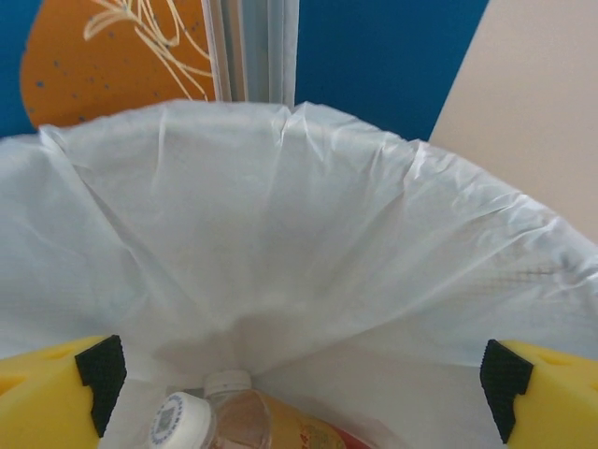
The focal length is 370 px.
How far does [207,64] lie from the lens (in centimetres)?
22.9

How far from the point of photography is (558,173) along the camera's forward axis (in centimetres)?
14.2

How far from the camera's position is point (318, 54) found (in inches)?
8.19

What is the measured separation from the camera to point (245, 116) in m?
0.144

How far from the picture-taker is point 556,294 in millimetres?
108

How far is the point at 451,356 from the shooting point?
15.4cm

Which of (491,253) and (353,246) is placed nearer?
(491,253)

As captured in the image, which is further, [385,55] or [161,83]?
[161,83]

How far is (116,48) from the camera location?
7.28 inches

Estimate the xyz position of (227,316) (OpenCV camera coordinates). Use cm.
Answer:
(-4.1, 5.5, 21.8)

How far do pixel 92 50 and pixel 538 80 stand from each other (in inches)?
7.71

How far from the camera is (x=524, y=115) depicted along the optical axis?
141mm

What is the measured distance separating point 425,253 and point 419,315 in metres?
0.032

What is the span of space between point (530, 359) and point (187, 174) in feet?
0.452

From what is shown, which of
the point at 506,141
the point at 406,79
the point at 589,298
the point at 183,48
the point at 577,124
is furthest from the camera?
the point at 183,48

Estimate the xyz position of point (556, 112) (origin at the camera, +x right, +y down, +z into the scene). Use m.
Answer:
(0.094, -0.040, 0.132)

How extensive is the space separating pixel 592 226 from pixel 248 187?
14.1 centimetres

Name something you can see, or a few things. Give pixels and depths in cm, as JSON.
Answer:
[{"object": "bin", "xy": [308, 234], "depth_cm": 17.4}]
